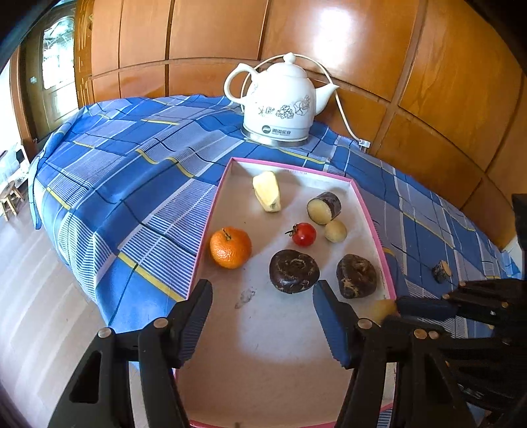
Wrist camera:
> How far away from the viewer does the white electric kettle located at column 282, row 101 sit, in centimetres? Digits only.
31.5
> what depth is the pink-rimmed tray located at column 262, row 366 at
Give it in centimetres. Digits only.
13.6
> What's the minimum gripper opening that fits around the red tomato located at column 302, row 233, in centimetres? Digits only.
2.6
